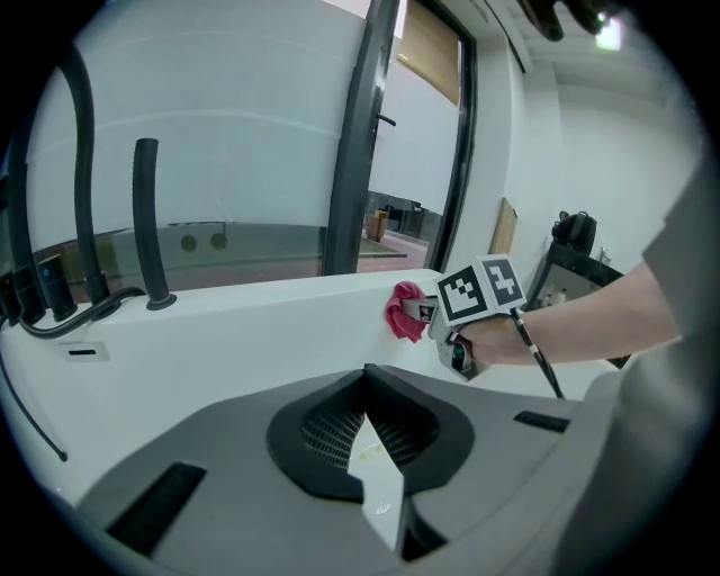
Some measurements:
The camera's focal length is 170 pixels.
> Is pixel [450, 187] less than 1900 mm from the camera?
Yes
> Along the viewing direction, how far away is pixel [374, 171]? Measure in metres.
0.710 m
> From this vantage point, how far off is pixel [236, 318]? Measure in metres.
0.174 m
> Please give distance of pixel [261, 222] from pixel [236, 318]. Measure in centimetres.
52.8 cm
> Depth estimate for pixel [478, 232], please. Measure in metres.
0.986 m
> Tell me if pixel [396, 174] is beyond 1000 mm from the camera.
No
